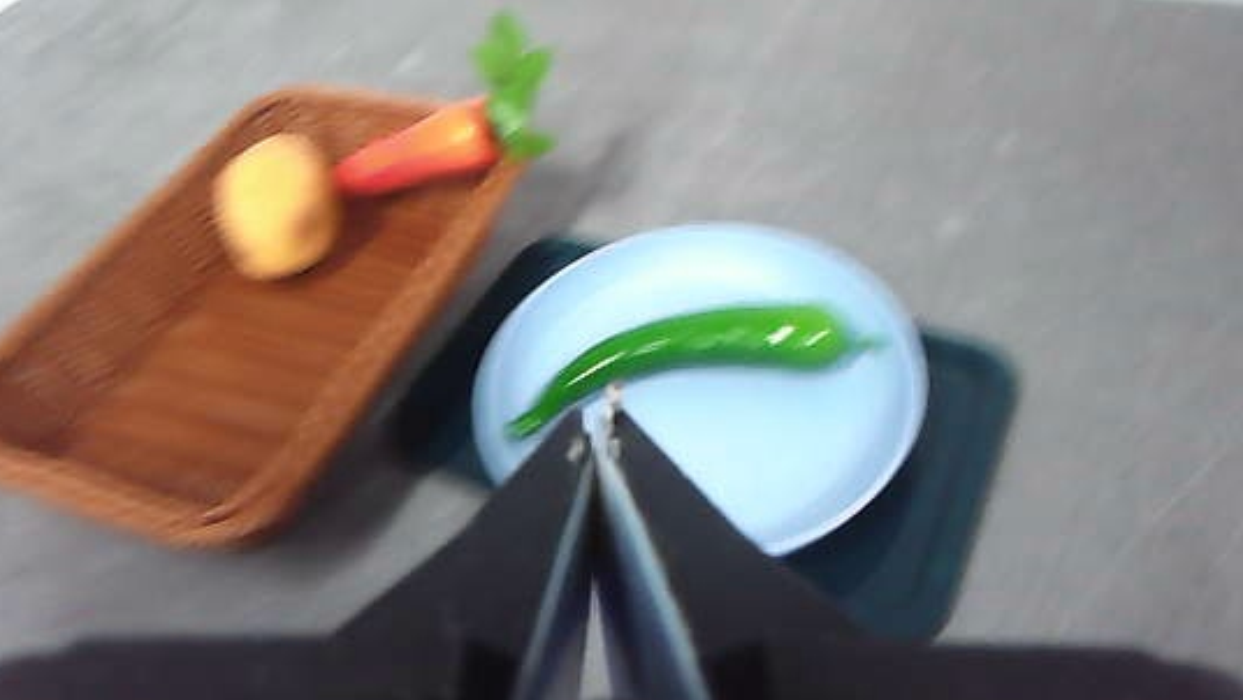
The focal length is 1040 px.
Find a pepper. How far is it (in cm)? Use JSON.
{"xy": [692, 351], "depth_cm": 48.9}
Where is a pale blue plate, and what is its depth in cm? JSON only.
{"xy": [833, 474], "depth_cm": 44.7}
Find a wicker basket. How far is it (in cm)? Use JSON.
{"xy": [117, 404], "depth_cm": 53.6}
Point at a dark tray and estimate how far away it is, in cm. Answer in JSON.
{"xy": [942, 494], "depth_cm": 44.0}
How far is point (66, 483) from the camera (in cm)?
43.6
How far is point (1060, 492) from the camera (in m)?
0.437
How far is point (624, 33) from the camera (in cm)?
75.0
